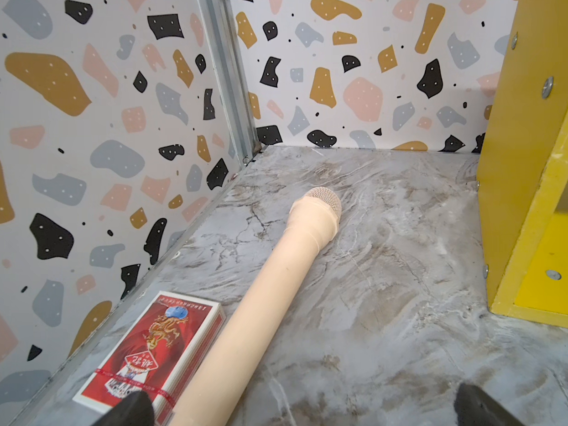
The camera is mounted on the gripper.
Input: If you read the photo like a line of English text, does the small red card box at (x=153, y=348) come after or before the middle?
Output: before
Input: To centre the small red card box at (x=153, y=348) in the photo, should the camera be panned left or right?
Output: left
